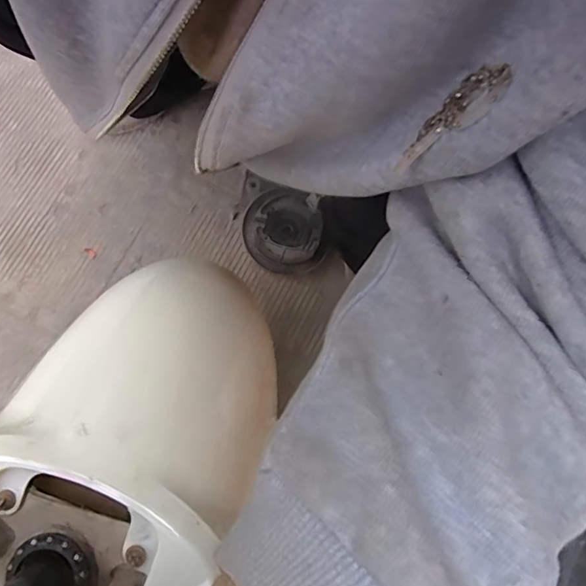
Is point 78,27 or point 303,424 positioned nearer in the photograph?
point 303,424

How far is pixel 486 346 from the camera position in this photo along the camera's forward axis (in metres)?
0.174

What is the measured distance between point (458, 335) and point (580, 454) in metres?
0.049

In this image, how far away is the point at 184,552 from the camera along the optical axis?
0.258m

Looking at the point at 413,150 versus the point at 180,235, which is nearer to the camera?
the point at 413,150

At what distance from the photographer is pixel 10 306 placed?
61.2cm

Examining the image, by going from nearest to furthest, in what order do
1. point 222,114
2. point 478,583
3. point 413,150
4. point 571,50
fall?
point 571,50, point 478,583, point 413,150, point 222,114

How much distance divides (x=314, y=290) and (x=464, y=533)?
0.497 m

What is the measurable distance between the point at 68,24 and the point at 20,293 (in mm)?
497

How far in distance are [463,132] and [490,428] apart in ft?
0.311

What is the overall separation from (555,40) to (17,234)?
668 millimetres

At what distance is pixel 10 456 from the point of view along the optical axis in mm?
256

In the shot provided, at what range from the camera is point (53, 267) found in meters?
0.626

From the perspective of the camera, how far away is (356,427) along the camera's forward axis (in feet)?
0.575

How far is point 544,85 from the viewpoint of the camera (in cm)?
14.3

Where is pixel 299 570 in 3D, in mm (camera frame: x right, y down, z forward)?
(0, 84, 156)

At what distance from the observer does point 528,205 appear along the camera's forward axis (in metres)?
0.175

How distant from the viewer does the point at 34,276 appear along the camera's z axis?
24.50 inches

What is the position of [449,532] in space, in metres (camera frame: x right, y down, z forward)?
(0.046, 0.073, 0.164)

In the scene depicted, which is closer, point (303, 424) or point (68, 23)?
point (303, 424)

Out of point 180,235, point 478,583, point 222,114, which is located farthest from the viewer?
point 180,235

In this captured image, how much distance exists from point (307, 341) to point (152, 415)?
1.147 feet

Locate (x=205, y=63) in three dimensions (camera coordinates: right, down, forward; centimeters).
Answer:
(-4.8, -12.5, 25.4)
